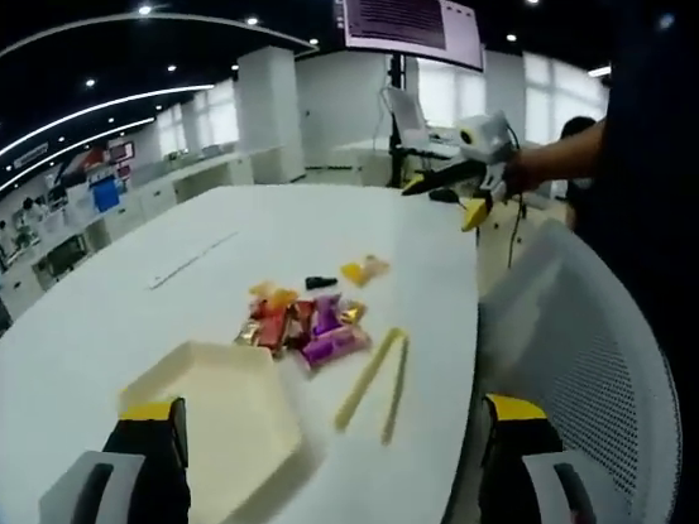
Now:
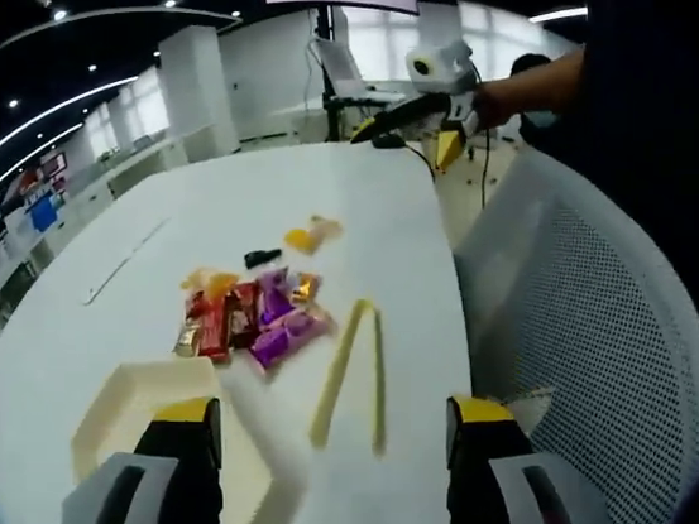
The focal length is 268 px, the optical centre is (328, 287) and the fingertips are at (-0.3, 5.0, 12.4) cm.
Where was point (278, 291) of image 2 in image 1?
[331, 311]
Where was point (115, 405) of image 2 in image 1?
[172, 372]
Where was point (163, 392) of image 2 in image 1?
[219, 369]
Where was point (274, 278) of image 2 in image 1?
[329, 301]
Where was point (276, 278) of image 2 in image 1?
[330, 301]
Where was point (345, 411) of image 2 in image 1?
[366, 408]
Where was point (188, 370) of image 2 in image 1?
[247, 356]
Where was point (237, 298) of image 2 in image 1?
[295, 311]
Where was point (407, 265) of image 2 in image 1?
[438, 307]
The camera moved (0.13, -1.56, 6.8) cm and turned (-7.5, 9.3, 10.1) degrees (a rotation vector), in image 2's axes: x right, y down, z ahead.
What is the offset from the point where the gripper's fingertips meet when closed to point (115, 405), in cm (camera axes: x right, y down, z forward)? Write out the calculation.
Match in image 1: (172, 372)
Lens distortion: too large to triangulate
Depth: about 18.8 cm
Right of the camera: about -21.8 cm
Down from the camera: about 12.1 cm
Offset = (right, down, depth) - fingertips = (-21.8, 12.1, 18.8) - (-0.3, 5.0, 12.4) = (-21.5, 7.1, 6.4) cm
Would closing now pinch that exact spot? no
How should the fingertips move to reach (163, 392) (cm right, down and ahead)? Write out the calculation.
Match in image 1: (219, 369)
Lens distortion: too large to triangulate
Depth: about 20.8 cm
Right of the camera: about -15.9 cm
Down from the camera: about 10.1 cm
Offset = (right, down, depth) - fingertips = (-15.9, 10.1, 20.8) - (-0.3, 5.0, 12.4) = (-15.6, 5.1, 8.4) cm
Would closing now pinch that exact spot? no
